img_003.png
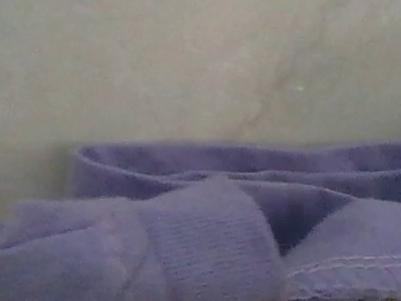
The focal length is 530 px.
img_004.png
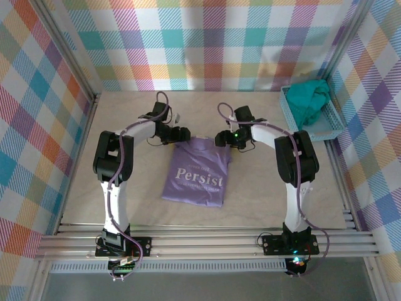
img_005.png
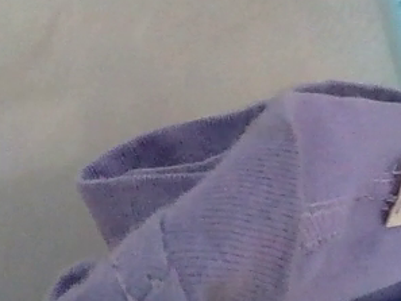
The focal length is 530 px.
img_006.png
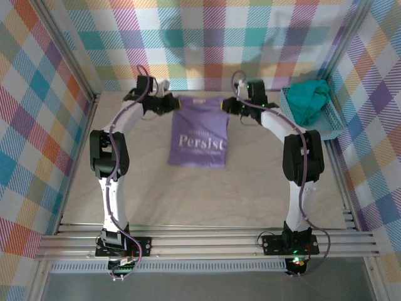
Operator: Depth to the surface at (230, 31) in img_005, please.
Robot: 354 mm.
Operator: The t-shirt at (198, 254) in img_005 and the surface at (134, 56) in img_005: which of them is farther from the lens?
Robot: The surface at (134, 56) in img_005.
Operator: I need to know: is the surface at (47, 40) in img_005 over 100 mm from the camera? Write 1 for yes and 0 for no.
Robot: 1
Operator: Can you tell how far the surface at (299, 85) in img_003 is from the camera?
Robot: 124 mm.
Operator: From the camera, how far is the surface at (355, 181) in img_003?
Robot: 129 mm.
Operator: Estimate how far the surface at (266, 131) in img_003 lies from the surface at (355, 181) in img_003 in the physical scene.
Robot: 26 mm.
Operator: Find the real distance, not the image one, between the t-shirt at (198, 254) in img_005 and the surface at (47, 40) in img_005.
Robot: 210 mm.
